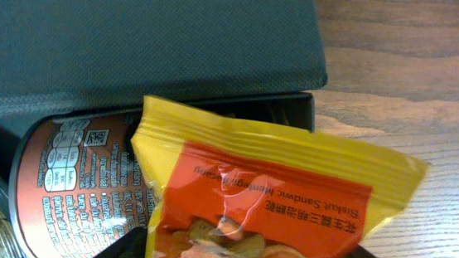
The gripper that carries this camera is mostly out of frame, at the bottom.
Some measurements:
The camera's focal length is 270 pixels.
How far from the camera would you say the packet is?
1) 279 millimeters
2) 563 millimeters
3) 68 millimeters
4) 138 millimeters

3

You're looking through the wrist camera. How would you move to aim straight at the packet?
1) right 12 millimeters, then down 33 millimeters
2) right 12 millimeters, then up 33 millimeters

2

